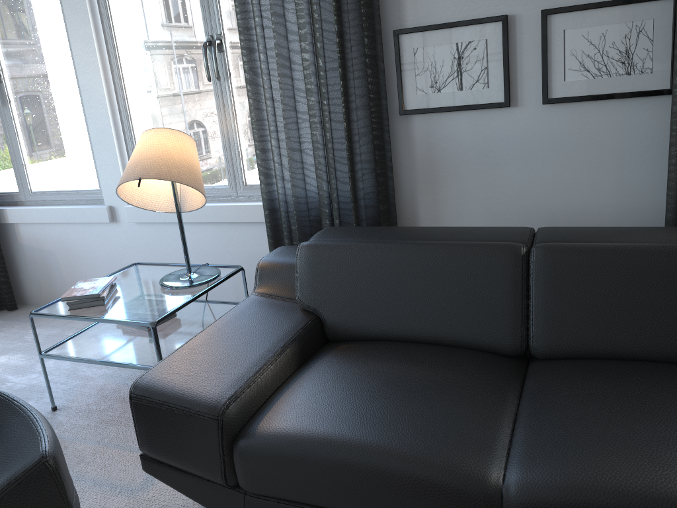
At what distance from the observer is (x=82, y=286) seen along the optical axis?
227cm

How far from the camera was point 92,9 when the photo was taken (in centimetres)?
281

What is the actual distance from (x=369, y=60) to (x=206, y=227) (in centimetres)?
117

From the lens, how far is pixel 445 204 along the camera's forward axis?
239 cm

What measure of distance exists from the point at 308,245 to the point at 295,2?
1.02m

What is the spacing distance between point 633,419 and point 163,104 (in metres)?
2.40

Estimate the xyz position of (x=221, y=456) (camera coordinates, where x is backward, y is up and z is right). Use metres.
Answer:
(-1.42, -0.55, -0.29)

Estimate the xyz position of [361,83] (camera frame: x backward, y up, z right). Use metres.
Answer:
(-2.32, 0.58, 0.09)

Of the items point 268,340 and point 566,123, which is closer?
point 268,340

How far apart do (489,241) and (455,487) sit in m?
0.80

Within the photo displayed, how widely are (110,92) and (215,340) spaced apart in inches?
68.9

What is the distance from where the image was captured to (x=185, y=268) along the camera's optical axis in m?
2.45

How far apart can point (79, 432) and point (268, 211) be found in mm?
1126

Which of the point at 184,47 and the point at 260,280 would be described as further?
the point at 184,47

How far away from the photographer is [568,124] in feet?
6.99

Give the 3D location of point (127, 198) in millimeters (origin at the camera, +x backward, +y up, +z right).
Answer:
(-2212, 120, -797)

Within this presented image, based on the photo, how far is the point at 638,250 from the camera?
153 cm

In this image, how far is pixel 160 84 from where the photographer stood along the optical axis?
9.26ft

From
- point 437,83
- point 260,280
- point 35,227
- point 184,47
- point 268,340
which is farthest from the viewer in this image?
point 35,227

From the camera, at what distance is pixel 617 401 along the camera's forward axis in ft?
4.37

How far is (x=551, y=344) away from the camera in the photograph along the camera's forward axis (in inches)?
63.0

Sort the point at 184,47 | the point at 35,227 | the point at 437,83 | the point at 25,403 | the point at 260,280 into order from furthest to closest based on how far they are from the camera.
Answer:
the point at 35,227 > the point at 184,47 > the point at 437,83 > the point at 260,280 > the point at 25,403

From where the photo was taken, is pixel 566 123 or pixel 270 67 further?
pixel 270 67
